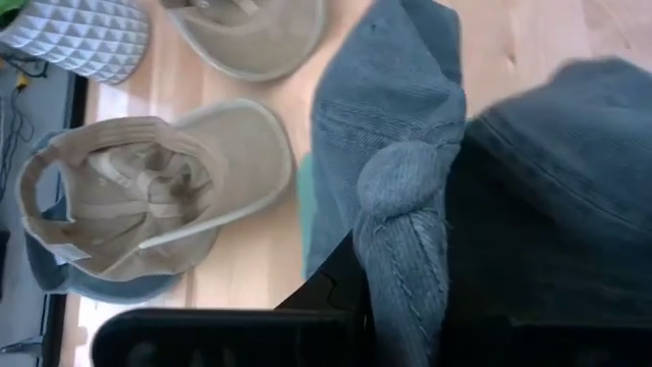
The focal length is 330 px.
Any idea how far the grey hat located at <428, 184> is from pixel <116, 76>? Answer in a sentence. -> The distance is about 53.0 cm.
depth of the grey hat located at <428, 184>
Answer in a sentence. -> The grey hat located at <428, 184> sits about 7.1 cm away.
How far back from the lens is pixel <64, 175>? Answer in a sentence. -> Pixel <64, 175> sits about 36.3 cm away.
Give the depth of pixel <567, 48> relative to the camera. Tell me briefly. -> 24.7 cm or so.
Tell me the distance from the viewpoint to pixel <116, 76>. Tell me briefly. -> Around 46.3 cm.
